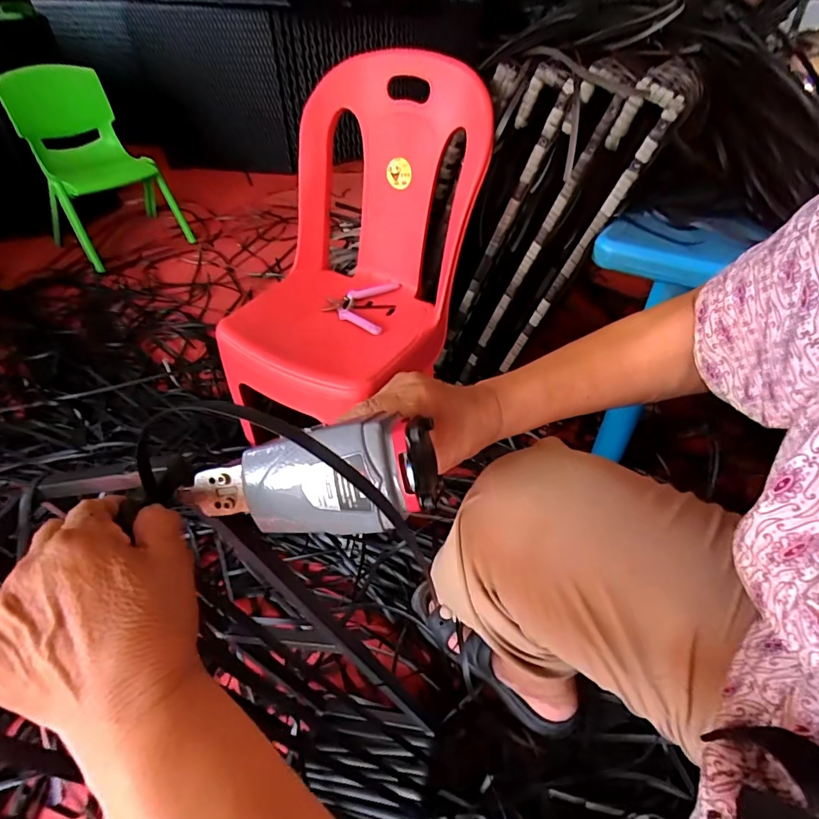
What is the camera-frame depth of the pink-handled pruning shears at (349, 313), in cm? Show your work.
Edge pixels: (323, 308), (381, 332)
Actual size across the line of sight ~ 11.5 cm
Size in pixels = sqrt((381 - 323)**2 + (332 - 308)**2) = 63 px
Focal length ~ 470 px
Distance = focal length * actual size / size in pixels = 470 * 11.5 / 63 = 85.8 cm
